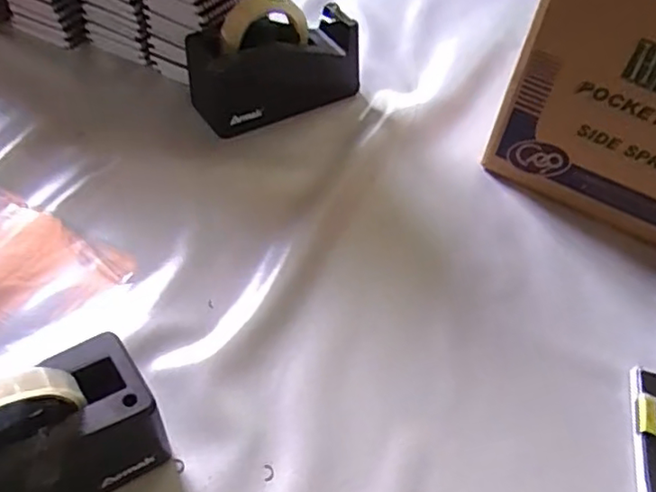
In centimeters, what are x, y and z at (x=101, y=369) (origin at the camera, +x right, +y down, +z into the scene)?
(-15.9, 8.8, 41.8)

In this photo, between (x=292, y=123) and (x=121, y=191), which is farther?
(x=292, y=123)

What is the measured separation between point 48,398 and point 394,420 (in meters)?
0.28

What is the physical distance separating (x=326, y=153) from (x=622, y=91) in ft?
1.02

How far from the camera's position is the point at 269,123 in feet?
2.45

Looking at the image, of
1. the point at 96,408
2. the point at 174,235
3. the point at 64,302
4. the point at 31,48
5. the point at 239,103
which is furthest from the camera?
the point at 31,48

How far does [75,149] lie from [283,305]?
0.31 meters

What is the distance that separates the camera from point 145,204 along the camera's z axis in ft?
2.12

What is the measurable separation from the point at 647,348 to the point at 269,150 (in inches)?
17.88

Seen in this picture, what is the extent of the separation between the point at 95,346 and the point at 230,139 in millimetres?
367

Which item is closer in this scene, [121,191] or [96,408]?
[96,408]

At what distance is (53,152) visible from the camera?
2.226 feet

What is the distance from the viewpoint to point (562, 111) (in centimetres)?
63.0

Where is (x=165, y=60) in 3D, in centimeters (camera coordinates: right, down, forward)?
(-19.4, -21.7, 76.6)

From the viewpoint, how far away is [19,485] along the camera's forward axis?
36.9 cm

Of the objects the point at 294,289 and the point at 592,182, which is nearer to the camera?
the point at 294,289

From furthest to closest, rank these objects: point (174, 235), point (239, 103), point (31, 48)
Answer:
point (31, 48) → point (239, 103) → point (174, 235)

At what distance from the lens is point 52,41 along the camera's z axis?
80.6 cm

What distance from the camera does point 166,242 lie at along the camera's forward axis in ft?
2.01

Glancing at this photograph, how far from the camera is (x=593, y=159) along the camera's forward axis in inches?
25.34

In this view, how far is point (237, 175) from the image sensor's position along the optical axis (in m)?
0.68

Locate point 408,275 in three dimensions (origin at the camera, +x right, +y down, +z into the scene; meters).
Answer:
(0.083, 0.032, 0.610)

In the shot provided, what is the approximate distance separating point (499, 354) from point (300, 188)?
0.28m
